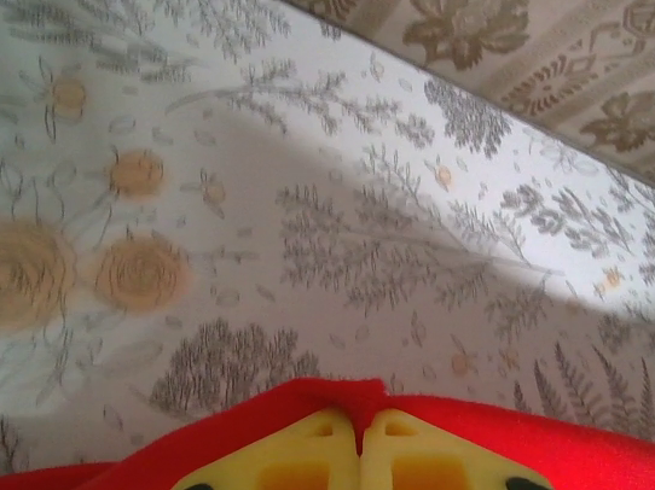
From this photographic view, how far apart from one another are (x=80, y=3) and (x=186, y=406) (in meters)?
0.163

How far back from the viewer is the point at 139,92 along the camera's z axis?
192 mm

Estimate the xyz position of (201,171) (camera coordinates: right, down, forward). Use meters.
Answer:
(-0.051, -0.030, 0.195)

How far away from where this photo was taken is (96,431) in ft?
0.526

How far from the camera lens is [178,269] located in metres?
0.183

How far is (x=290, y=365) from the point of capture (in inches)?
7.52

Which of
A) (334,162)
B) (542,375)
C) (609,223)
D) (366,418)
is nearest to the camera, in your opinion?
(366,418)

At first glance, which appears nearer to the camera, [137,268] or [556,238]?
[137,268]

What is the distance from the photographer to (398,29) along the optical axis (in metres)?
0.258

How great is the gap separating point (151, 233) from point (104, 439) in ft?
0.244

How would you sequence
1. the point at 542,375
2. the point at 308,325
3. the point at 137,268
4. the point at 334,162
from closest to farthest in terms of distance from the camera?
the point at 137,268, the point at 308,325, the point at 334,162, the point at 542,375

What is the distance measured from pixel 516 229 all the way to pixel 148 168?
189 mm

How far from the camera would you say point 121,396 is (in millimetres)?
165

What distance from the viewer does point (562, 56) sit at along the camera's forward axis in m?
0.255

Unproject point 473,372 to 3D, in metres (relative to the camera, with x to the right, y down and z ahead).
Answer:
(0.071, 0.062, 0.224)

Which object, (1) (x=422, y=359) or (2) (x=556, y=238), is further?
(2) (x=556, y=238)

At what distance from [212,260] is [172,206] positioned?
0.026 m

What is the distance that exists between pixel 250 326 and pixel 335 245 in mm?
52

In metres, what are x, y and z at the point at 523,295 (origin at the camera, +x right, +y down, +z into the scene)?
(0.105, 0.027, 0.247)

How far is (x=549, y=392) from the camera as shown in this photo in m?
0.239

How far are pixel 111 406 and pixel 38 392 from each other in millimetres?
23

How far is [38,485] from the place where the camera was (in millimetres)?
141

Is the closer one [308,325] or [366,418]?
[366,418]
